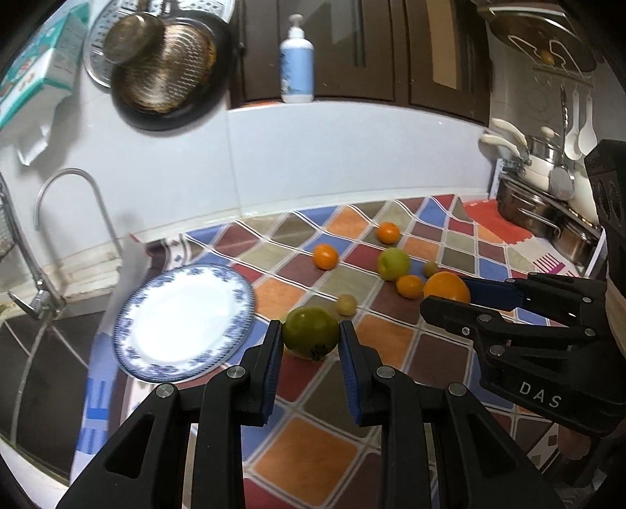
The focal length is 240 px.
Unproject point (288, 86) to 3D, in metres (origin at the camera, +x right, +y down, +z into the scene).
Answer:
(-0.040, -0.322, 0.344)

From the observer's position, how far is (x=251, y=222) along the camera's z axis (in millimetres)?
437

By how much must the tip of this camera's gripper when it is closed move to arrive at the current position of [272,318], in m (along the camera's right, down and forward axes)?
(-0.047, 0.032, 0.165)

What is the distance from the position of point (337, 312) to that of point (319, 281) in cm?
6.9

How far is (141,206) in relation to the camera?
37.2cm

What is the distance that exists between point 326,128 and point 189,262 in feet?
1.168

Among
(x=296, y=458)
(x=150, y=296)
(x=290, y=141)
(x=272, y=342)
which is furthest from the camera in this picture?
(x=290, y=141)

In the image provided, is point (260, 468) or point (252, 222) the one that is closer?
point (260, 468)

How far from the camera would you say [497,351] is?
7.4 cm

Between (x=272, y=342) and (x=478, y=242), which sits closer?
(x=272, y=342)

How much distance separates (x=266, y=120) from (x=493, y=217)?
25.06 inches

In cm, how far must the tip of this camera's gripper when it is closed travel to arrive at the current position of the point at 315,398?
12.3

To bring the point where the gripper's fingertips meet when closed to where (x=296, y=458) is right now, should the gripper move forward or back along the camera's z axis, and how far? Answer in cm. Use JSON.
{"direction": "forward", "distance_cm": 2.9}

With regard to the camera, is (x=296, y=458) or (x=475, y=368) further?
(x=475, y=368)

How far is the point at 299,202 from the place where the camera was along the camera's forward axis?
0.467m

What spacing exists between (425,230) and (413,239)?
5.3 cm

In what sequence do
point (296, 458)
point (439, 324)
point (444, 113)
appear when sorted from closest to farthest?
point (439, 324) → point (296, 458) → point (444, 113)

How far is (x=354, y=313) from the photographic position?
0.299 metres

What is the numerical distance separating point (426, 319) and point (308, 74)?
435 millimetres

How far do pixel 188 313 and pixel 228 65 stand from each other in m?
0.388

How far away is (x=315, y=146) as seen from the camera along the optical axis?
0.413 meters

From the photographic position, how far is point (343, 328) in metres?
0.117

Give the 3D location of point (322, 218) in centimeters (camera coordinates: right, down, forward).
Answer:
(2.4, -9.2, 46.3)

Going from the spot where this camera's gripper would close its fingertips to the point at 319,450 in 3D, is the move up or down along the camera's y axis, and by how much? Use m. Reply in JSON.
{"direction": "down", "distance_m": 0.126}

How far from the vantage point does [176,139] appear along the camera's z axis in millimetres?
329

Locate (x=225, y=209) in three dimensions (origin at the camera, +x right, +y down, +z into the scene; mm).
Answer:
(-164, -109, 434)

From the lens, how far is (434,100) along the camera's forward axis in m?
0.459
